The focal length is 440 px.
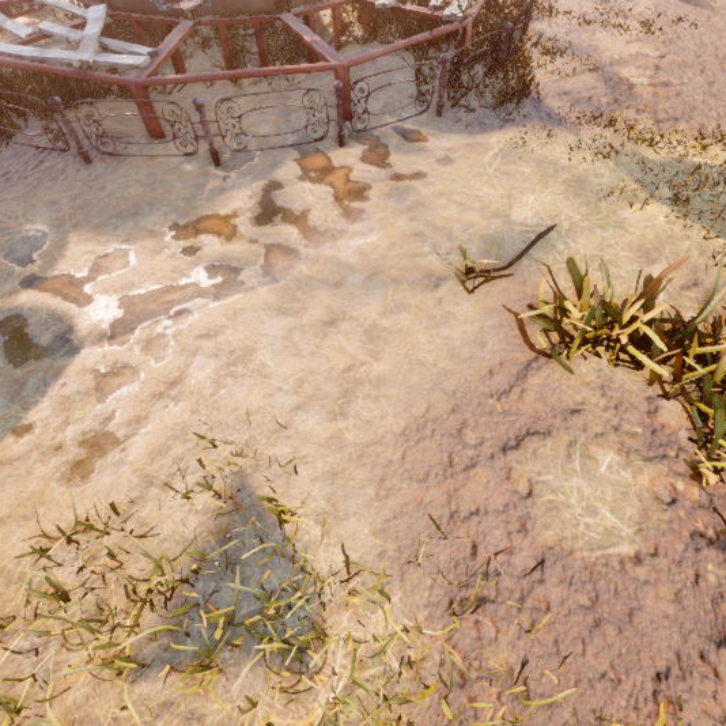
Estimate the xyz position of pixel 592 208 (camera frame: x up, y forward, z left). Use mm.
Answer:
(2108, 5702, -3126)

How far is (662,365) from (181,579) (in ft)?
15.2

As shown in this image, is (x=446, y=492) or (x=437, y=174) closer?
(x=446, y=492)

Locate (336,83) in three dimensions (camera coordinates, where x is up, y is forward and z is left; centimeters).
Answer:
(409, 623, 38)

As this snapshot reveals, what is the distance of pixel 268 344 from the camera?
4.62 m

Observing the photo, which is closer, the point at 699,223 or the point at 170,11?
the point at 699,223

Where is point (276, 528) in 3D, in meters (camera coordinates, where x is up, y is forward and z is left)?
(-1.30, 3.54, 0.68)

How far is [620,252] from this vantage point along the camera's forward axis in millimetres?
5191

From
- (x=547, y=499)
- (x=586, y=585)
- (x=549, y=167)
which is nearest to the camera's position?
(x=586, y=585)

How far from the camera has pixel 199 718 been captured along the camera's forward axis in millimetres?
2891

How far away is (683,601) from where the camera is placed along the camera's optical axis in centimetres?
306

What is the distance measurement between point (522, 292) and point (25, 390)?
206 inches

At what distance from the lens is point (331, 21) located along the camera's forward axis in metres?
10.3

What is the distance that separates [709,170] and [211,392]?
733 cm

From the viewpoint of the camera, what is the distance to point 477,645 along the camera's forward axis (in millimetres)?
2980

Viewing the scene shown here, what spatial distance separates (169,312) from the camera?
498cm

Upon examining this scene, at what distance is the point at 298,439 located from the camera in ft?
13.1

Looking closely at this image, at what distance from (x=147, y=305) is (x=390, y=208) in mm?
3366

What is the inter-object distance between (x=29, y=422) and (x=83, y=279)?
1.92m

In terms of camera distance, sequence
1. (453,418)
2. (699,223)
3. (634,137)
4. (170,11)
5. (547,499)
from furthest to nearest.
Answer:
(170,11) → (634,137) → (699,223) → (453,418) → (547,499)

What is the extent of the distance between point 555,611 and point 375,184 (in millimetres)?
5685

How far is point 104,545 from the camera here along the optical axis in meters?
3.33

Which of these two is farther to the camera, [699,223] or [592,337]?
[699,223]
